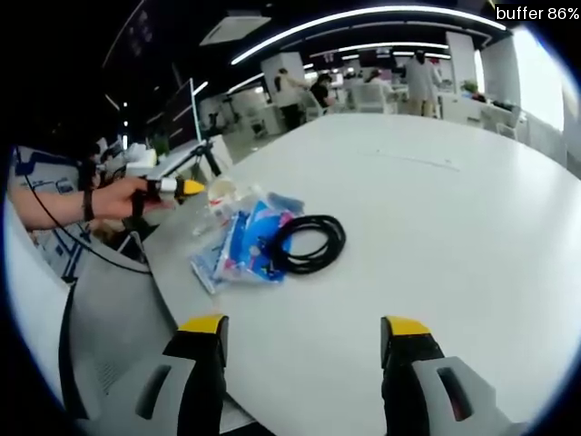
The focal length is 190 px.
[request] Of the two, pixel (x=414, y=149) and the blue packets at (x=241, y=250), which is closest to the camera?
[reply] The blue packets at (x=241, y=250).
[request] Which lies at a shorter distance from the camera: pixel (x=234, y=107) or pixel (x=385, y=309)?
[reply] Pixel (x=385, y=309).
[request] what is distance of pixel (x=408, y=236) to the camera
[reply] ~243 mm.
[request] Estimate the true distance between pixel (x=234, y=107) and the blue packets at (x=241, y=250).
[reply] ~4875 mm.
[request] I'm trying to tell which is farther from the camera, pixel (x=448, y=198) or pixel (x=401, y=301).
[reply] Pixel (x=448, y=198).
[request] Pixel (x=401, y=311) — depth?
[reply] ~171 mm.
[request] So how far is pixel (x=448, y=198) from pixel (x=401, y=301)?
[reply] ~226 mm.
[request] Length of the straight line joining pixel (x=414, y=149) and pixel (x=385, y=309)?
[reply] ~467 mm.
